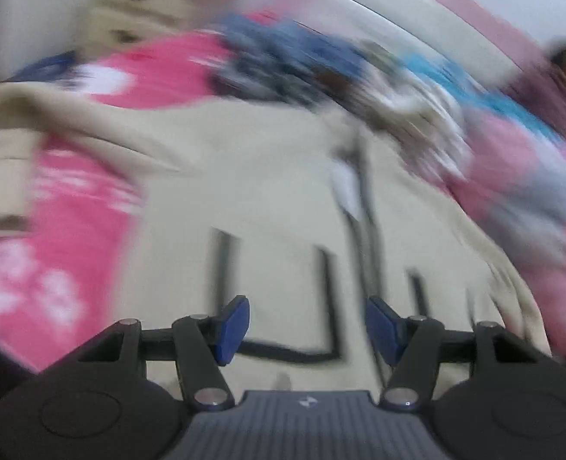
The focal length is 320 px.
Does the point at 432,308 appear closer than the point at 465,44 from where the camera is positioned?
Yes

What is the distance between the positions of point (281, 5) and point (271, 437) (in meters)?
1.440

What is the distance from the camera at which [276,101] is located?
18.02 inches

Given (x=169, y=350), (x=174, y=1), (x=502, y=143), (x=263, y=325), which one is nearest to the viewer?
(x=169, y=350)

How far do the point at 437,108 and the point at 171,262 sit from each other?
0.510 metres

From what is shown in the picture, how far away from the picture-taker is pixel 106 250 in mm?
229

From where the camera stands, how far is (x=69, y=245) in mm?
215

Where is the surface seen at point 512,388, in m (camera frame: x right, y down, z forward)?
(0.050, 0.035, 0.052)

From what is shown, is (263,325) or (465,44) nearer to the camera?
(263,325)

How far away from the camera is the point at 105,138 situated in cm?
28.8

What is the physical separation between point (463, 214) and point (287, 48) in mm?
395

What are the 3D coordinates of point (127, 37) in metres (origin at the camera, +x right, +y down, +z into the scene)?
(-0.641, -0.770, 1.025)

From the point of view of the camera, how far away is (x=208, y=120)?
0.360 m

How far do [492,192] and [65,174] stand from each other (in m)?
0.661

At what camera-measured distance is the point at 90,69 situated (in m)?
0.381

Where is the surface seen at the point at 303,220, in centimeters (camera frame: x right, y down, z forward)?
(2.2, -1.0, 34.3)

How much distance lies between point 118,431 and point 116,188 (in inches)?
10.56

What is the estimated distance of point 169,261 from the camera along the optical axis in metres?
0.246

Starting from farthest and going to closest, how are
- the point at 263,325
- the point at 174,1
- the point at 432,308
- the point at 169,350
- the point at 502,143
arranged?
1. the point at 174,1
2. the point at 502,143
3. the point at 432,308
4. the point at 263,325
5. the point at 169,350

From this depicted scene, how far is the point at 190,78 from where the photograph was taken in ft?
1.541

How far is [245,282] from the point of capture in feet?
0.869

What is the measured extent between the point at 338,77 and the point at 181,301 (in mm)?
465

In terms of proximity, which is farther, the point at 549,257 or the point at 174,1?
the point at 174,1
